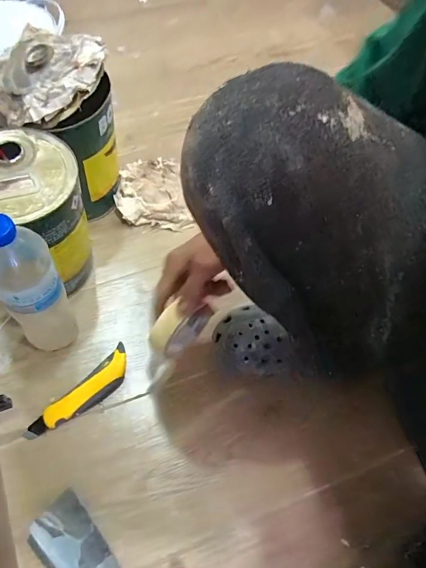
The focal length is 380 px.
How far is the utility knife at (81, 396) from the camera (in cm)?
53.8
